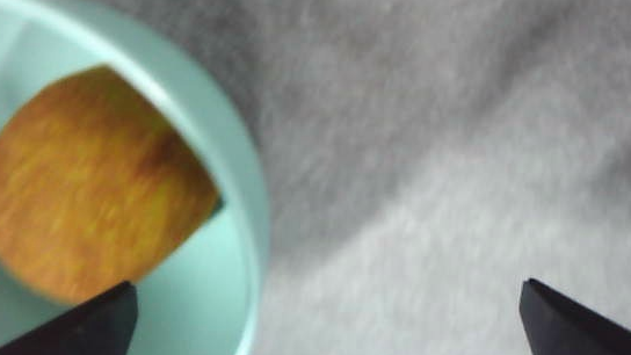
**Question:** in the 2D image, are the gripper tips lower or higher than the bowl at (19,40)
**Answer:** lower

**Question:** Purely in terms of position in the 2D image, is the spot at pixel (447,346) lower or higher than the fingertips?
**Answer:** lower

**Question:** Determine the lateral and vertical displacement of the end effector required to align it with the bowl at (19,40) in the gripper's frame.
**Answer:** 8.9 cm to the left / 5.3 cm up

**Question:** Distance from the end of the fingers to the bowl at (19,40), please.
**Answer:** 11.5 cm

